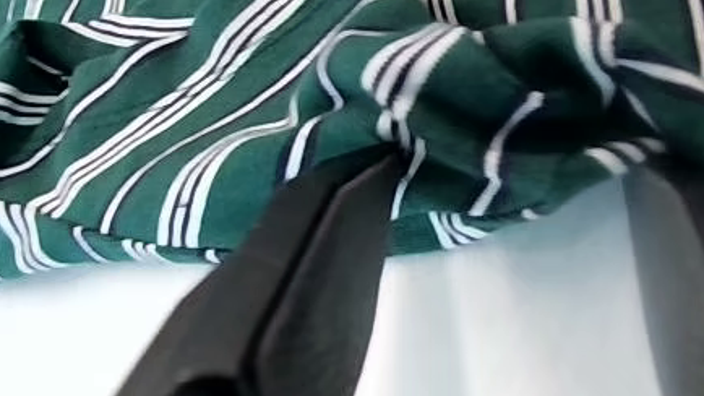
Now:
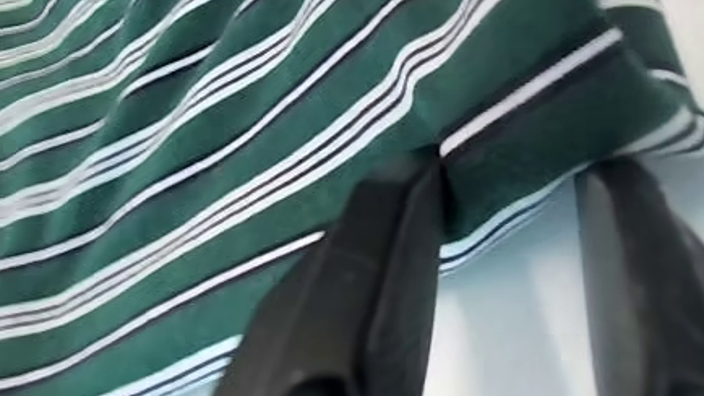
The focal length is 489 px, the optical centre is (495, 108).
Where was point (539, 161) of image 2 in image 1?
moved
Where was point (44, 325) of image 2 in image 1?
out of view
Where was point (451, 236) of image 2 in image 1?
on the gripper
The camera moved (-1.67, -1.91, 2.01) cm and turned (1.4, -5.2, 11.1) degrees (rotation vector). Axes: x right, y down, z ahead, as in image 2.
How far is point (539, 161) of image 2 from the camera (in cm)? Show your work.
In image 1: it moved, so can't triangulate
Depth ≈ 8.5 cm
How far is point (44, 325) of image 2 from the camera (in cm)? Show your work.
In image 1: out of view, so can't triangulate
Depth ≈ 15.0 cm
